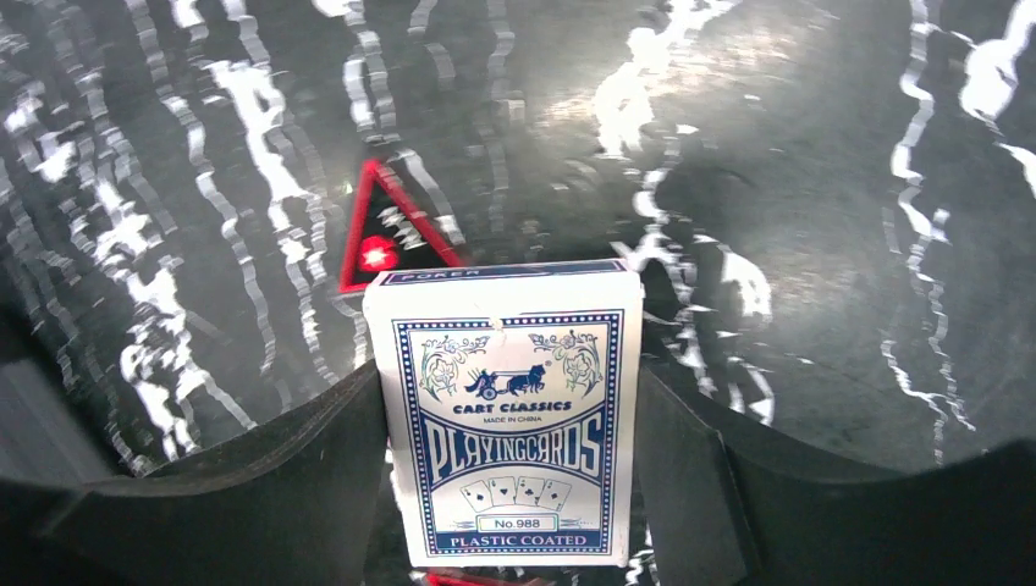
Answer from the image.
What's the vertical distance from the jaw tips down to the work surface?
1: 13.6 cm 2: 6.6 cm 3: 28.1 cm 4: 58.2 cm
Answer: 2
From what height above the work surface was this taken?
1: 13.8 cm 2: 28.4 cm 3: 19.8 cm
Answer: 3
